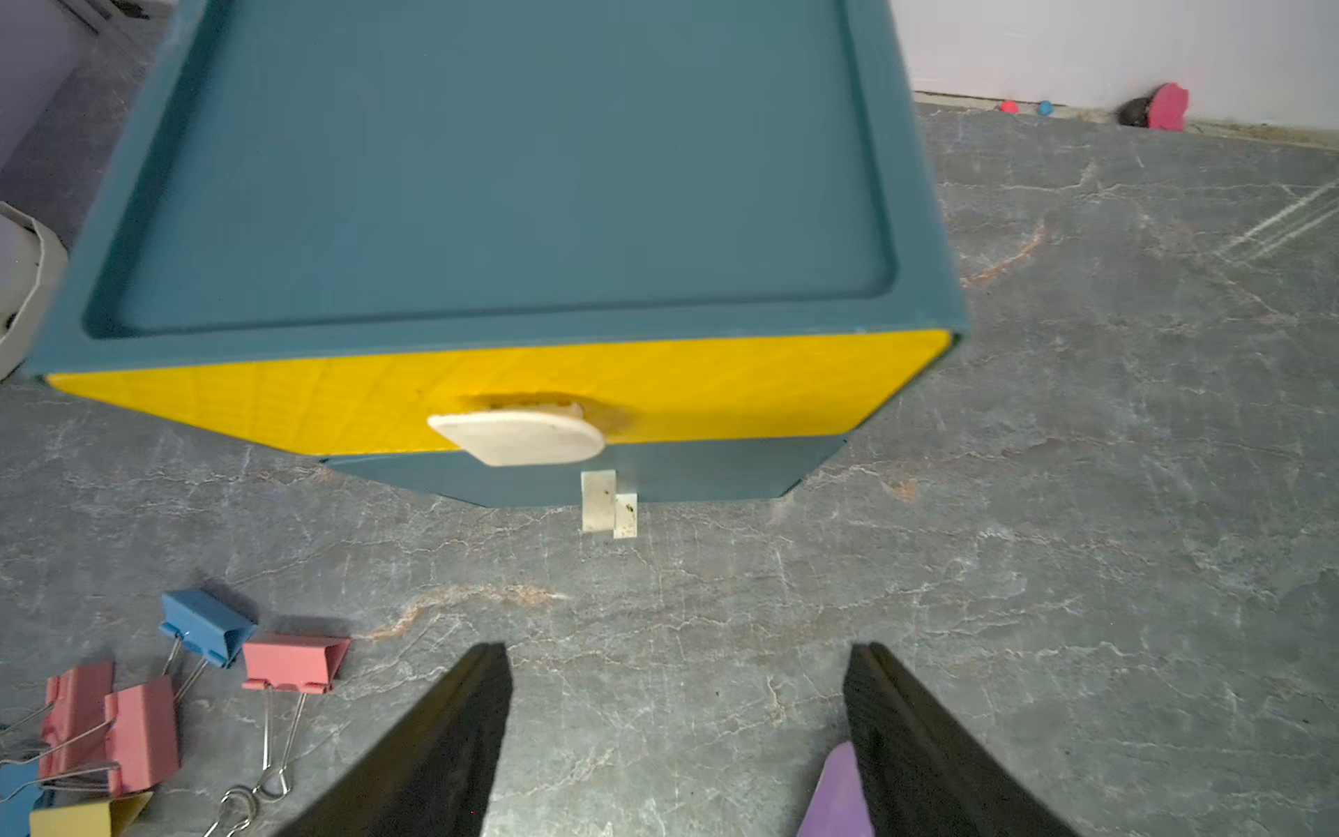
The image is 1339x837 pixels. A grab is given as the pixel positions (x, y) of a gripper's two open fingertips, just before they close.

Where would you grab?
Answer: [[287, 711], [312, 614]]

